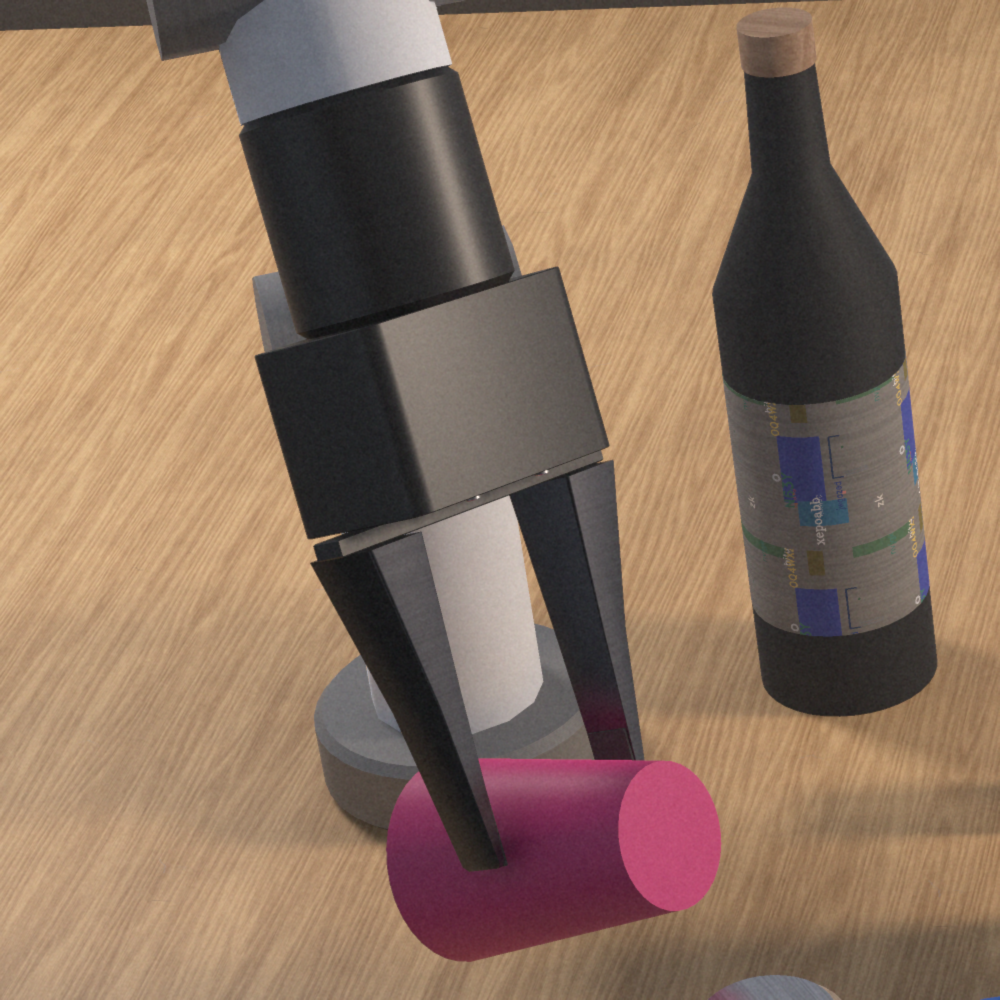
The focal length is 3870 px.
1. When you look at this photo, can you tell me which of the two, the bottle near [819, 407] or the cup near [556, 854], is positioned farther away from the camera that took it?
The bottle
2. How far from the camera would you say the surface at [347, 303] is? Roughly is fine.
1.2 m
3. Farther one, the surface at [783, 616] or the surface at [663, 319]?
The surface at [663, 319]
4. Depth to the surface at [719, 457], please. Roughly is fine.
1.9 m
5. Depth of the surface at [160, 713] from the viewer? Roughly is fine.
1.7 m
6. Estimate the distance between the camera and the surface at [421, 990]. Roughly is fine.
1.5 m
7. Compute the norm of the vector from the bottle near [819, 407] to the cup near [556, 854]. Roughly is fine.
0.4 m
